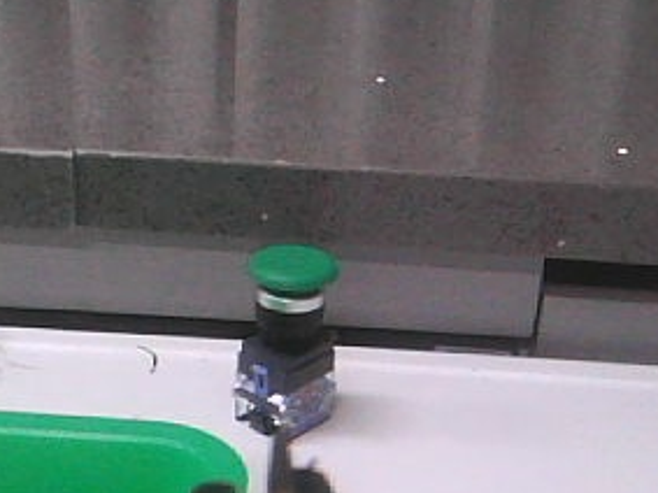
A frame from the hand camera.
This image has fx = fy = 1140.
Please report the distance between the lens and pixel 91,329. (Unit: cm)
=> Maybe 58.1 centimetres.
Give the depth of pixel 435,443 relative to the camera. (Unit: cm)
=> Depth: 49.8 centimetres.
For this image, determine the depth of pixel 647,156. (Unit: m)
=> Looks like 0.572 metres.
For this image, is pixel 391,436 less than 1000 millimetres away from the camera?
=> Yes.
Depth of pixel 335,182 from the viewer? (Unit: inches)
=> Depth: 20.9 inches.
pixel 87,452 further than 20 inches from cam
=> No.
